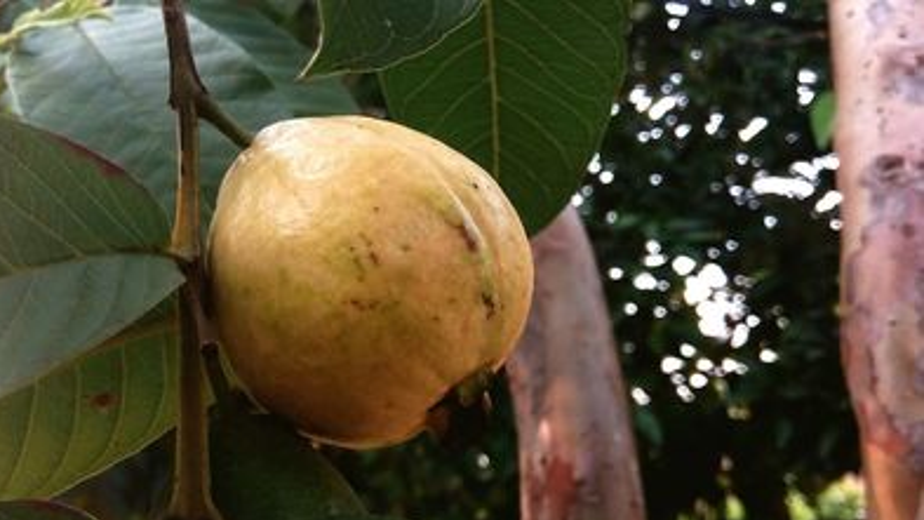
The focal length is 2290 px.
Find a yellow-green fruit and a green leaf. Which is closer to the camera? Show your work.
Yellow-green fruit: at (363, 276), depth ≈ 39.9 cm
Green leaf: at (64, 422), depth ≈ 46.6 cm
Depths: 39.9 < 46.6
Answer: yellow-green fruit
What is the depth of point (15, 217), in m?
0.41
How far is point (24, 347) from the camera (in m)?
0.39
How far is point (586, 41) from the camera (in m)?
0.54
